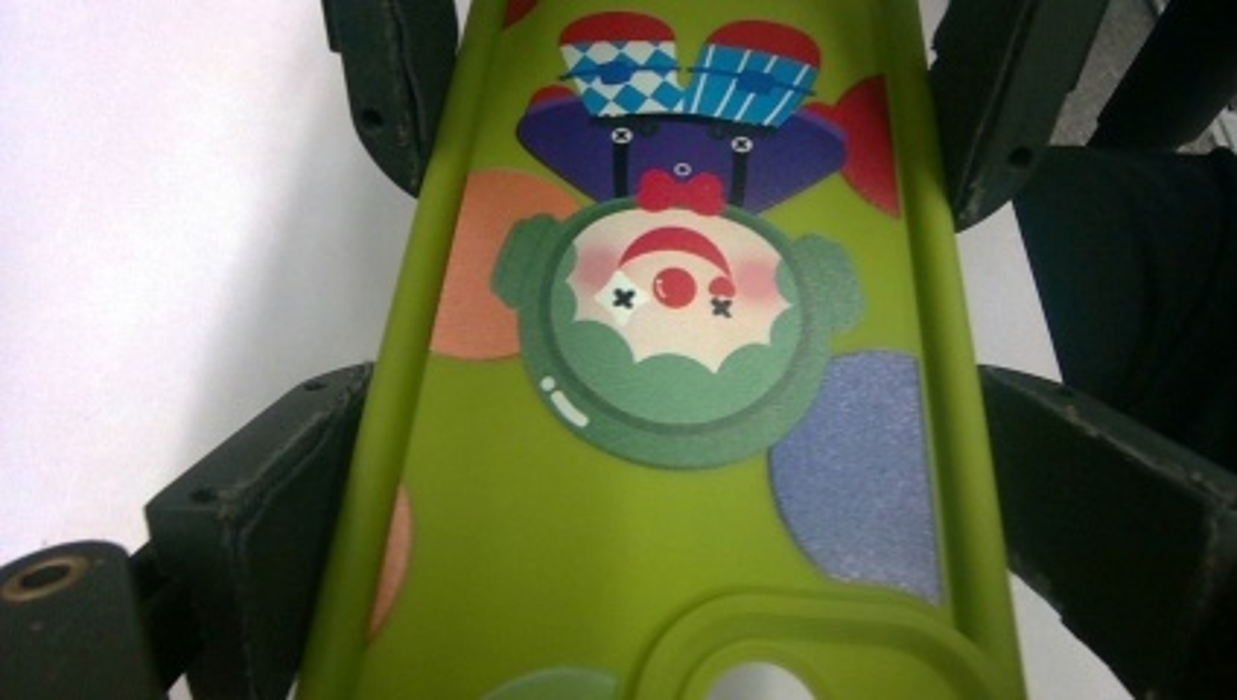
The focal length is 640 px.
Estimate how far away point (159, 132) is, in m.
0.20
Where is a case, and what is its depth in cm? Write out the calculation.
Location: (643, 581)
Opposite edges: (383, 350), (972, 350)
Span in pixels = 972 - 383 = 589 px
Physical span: about 7.1 cm
Distance = focal length * physical span / span in pixels = 640 * 7.1 / 589 = 7.7 cm
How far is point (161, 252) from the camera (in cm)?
18.3
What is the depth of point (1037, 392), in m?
0.08
